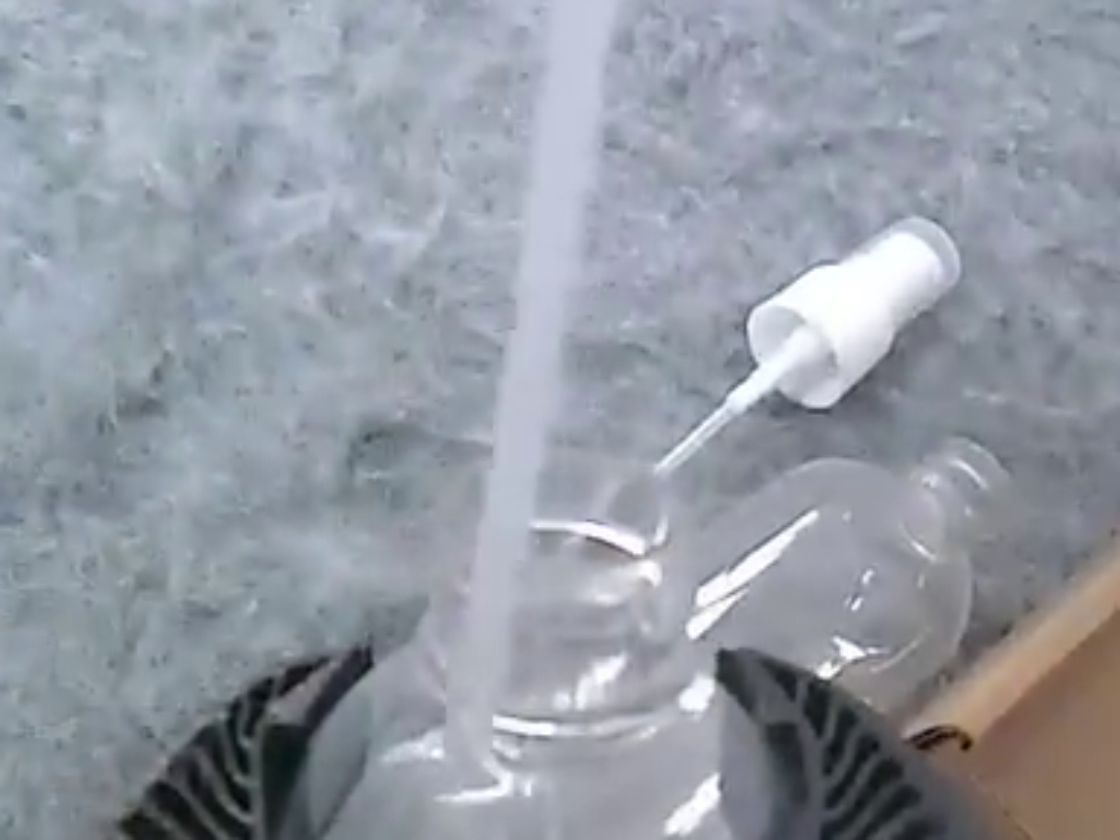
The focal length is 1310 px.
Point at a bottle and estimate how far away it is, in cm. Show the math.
Pixel: (832, 570)
Edges: (739, 502), (969, 594)
Span in pixels = √((969 − 739)² + (594 − 502)²) = 248 px
Actual span ≈ 4.4 cm
Depth = focal length × actual span / span in pixels = 1310 × 4.4 / 248 = 23.2 cm
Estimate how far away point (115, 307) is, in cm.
24.6
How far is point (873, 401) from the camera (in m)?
0.265
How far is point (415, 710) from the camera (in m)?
0.129
